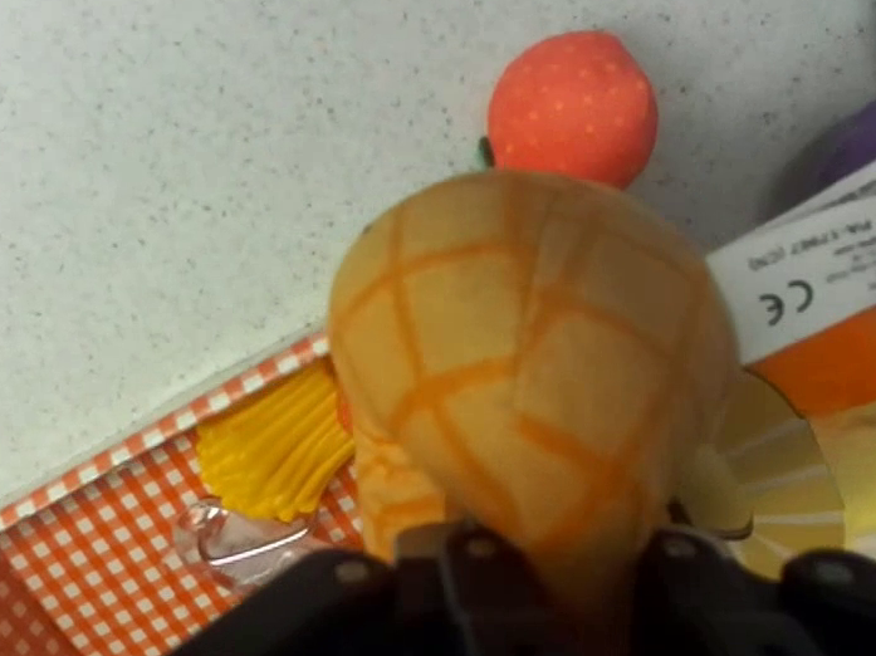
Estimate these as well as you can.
Input: If this photo were flipped vertically, top to bottom, would the pineapple plush at (x=532, y=343) be on the right or left side of the orange plush at (x=854, y=363)? Answer in JSON.
Output: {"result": "left"}
Input: From the camera's view, to catch the pineapple plush at (x=532, y=343) before it topples sideways into the orange plush at (x=854, y=363), put the support on its left or right side? Answer in JSON.
Output: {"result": "right"}
Input: Suppose a leash fixed at the camera lets a toy go as far as the orange plush at (x=854, y=363) at most. Could the toy get to the pineapple plush at (x=532, y=343)? Answer in JSON.
Output: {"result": "yes"}
